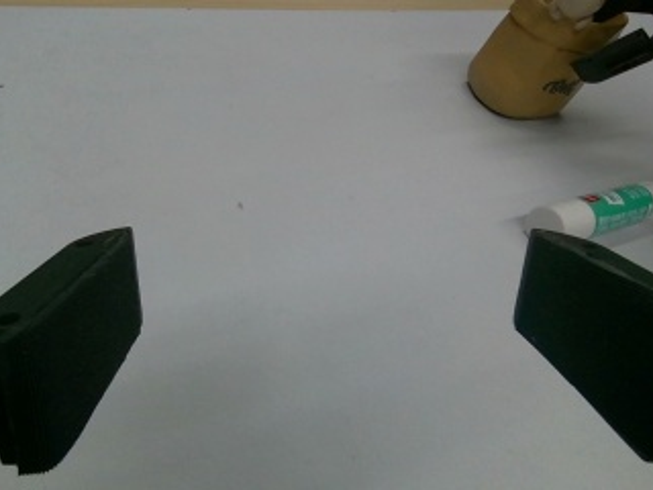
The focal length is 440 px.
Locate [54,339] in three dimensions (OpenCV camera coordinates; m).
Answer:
(-0.040, 0.014, 0.063)

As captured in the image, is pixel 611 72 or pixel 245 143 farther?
pixel 611 72

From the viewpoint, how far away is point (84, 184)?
22.3cm

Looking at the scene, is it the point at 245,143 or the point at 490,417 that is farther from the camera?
the point at 245,143

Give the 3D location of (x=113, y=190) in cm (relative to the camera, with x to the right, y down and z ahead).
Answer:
(-11.2, -2.8, 22.5)

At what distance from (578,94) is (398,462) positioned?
1.223 feet

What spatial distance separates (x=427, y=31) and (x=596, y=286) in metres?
0.402

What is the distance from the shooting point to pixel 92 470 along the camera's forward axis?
14.7cm

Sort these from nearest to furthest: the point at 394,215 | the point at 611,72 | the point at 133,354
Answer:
the point at 133,354 < the point at 394,215 < the point at 611,72

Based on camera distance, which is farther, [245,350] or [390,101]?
[390,101]

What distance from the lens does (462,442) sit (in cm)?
18.4

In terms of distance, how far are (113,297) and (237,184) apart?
0.569ft

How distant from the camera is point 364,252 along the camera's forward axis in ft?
0.774

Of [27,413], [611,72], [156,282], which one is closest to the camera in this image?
[27,413]

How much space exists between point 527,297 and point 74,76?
297 mm

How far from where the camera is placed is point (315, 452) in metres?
0.168

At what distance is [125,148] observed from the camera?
0.245 m

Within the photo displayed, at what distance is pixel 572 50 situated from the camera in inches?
12.30

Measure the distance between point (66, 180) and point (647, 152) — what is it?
41.9cm

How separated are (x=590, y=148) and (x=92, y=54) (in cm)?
37.4

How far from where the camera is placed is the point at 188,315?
0.191m

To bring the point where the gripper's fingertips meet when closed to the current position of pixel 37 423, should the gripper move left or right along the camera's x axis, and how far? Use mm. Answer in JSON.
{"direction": "left", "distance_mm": 44}

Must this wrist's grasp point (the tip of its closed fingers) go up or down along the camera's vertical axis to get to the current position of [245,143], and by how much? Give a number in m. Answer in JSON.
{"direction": "up", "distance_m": 0.064}

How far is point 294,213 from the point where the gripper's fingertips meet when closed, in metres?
0.133

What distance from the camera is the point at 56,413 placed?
0.063 m

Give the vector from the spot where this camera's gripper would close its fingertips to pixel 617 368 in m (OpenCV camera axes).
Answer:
(0.048, 0.020, -0.032)

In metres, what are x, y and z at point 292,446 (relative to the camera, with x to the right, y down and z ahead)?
(-0.013, 0.077, 0.168)
